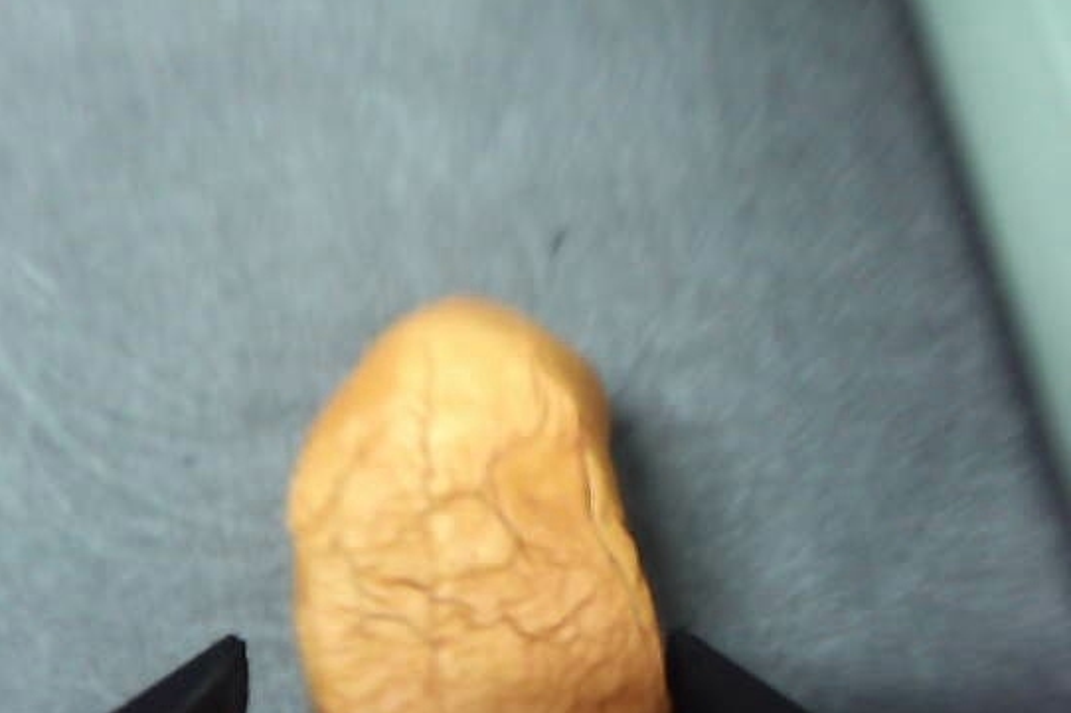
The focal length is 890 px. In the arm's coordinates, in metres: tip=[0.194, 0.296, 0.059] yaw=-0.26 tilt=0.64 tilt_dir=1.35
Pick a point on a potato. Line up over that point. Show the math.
Potato: at (479, 611)
Going straight down, the gripper lands at: (461, 663)
Gap right in the picture ≈ 0.003 m
Gap up in the picture ≈ 0.006 m
Picture right, in the arm's axes = (cos(yaw), sin(yaw)) = (cos(-0.26), sin(-0.26)) = (0.966, -0.257)
Picture up, in the arm's axes = (-sin(yaw), cos(yaw)) = (0.257, 0.966)
Move = gap right × picture right + gap up × picture up = 0.003 × (0.966, -0.257) + 0.006 × (0.257, 0.966) = (0.004, 0.005) m
New position = tip + move = (0.194, 0.296) + (0.004, 0.005) = (0.198, 0.301) m
Distance to move = √(0.004² + 0.005²) = 0.006 m
Lined up already (within 0.02 m)? 0.006 < 0.02, so yes
